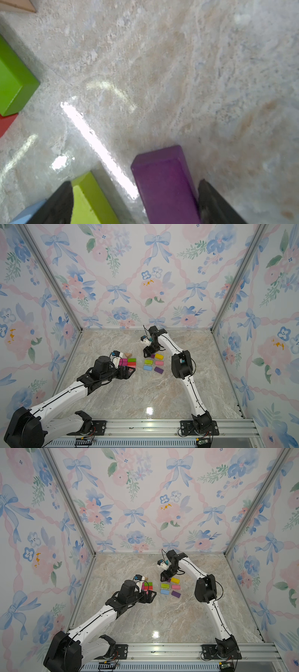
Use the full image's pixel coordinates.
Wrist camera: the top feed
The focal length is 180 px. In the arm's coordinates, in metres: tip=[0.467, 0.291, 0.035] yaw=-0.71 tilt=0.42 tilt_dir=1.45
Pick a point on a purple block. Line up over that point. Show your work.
Purple block: pixel (168, 200)
Spot straight below the gripper: (140, 187)
Error right in the picture: about 0.015 m
Error up in the picture: about -0.005 m
Picture right, in the arm's axes = (cos(yaw), sin(yaw)) = (cos(-0.71), sin(-0.71)) = (0.758, -0.652)
Picture up, in the arm's axes = (-sin(yaw), cos(yaw)) = (0.652, 0.758)
Move = error right * picture right + error up * picture up = 0.015 * (0.758, -0.652) + (-0.005) * (0.652, 0.758) = (0.008, -0.014) m
Target = tip + move = (0.467, 0.291) + (0.008, -0.014) = (0.475, 0.277) m
Length of the move = sqrt(0.008^2 + (-0.014)^2) = 0.016 m
Lined up before the move (within 0.02 m)? 0.016 < 0.02, so yes
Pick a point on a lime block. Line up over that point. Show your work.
Lime block: pixel (93, 211)
Spot straight below the gripper: (140, 187)
Error right in the picture: about -0.031 m
Error up in the picture: about -0.022 m
Picture right, in the arm's axes = (cos(yaw), sin(yaw)) = (cos(-0.71), sin(-0.71)) = (0.758, -0.652)
Picture up, in the arm's axes = (-sin(yaw), cos(yaw)) = (0.652, 0.758)
Move = error right * picture right + error up * picture up = -0.031 * (0.758, -0.652) + (-0.022) * (0.652, 0.758) = (-0.038, 0.004) m
Target = tip + move = (0.467, 0.291) + (-0.038, 0.004) = (0.429, 0.295) m
Length of the move = sqrt((-0.038)^2 + 0.004^2) = 0.038 m
Lined up before the move (within 0.02 m)? 0.038 >= 0.02, so no
